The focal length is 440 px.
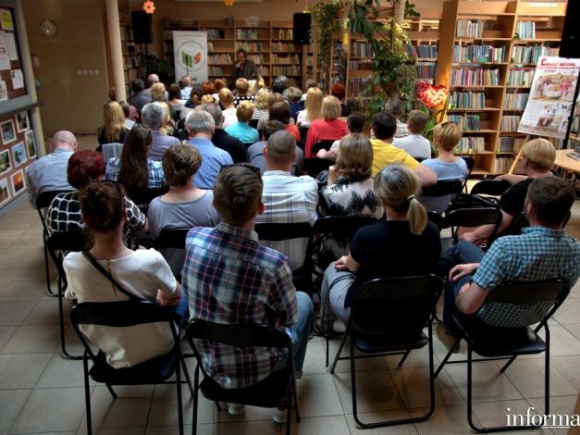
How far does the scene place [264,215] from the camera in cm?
271

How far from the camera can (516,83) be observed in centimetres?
637

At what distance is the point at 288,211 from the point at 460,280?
1.05 m

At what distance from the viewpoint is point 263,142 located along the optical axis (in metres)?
4.28

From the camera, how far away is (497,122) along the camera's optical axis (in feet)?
21.5

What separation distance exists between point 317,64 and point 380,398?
810 cm

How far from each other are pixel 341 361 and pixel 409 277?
40.0 inches

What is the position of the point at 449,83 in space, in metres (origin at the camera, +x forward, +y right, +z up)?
(6.33, 2.27, 1.91)

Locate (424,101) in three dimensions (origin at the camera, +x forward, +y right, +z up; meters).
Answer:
(6.21, 1.88, 1.63)

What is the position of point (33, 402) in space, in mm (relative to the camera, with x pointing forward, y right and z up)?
(2394, -1392, -1003)

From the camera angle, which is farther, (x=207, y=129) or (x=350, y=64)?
(x=350, y=64)

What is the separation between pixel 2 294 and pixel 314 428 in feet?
8.86

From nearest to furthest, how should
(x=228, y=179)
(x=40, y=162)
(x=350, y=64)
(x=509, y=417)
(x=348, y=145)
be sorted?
1. (x=228, y=179)
2. (x=509, y=417)
3. (x=348, y=145)
4. (x=40, y=162)
5. (x=350, y=64)

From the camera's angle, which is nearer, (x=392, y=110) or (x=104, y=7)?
(x=392, y=110)

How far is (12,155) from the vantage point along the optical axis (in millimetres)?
5335

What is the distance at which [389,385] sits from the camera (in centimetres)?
254

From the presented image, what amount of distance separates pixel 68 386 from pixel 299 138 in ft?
11.6

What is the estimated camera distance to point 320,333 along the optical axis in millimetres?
2953

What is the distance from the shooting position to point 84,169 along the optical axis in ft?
8.42

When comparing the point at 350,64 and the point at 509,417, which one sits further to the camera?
the point at 350,64

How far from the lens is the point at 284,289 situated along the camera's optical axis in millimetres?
1799

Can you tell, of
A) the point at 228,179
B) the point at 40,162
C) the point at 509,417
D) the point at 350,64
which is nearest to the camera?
the point at 228,179

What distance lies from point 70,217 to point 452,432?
2.42 m
